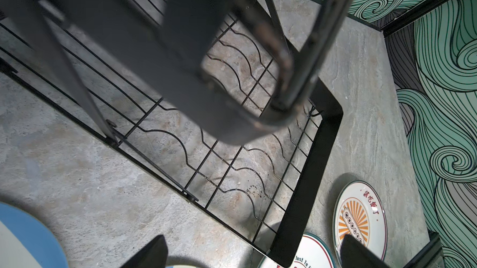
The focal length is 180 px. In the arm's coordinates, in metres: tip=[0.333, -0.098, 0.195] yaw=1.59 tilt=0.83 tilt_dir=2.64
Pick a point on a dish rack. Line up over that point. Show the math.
Dish rack: at (252, 185)
Where the gripper would land: (191, 204)
Gap right in the image ≈ 0.095 m
Gap up in the image ≈ 0.022 m
Image right, in the arm's axes = (cos(yaw), sin(yaw)) = (cos(1.59), sin(1.59)) = (-0.019, 1.000)
Image up, in the arm's axes = (-sin(yaw), cos(yaw)) = (-1.000, -0.019)
Move = gap right × image right + gap up × image up = 0.095 × (-0.019, 1.000) + 0.022 × (-1.000, -0.019) = (-0.024, 0.095) m
Goal = tip + move = (0.333, -0.098) + (-0.024, 0.095) = (0.309, -0.003) m
Distance to move = √((-0.024)² + 0.095²) = 0.098 m
Lined up already (within 0.02 m)? 0.098 ≥ 0.02, so no
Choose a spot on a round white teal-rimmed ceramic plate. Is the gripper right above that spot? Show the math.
Round white teal-rimmed ceramic plate: at (358, 218)
Where the gripper would land: (191, 204)
Gap right in the image ≈ 0.381 m
Gap up in the image ≈ -0.053 m
Image right, in the arm's axes = (cos(yaw), sin(yaw)) = (cos(1.59), sin(1.59)) = (-0.019, 1.000)
Image up, in the arm's axes = (-sin(yaw), cos(yaw)) = (-1.000, -0.019)
Move = gap right × image right + gap up × image up = 0.381 × (-0.019, 1.000) + (-0.053) × (-1.000, -0.019) = (0.046, 0.382) m
Goal = tip + move = (0.333, -0.098) + (0.046, 0.382) = (0.379, 0.284) m
Distance to move = √(0.046² + 0.382²) = 0.385 m
Lined up (within 0.02 m)? 0.385 ≥ 0.02, so no
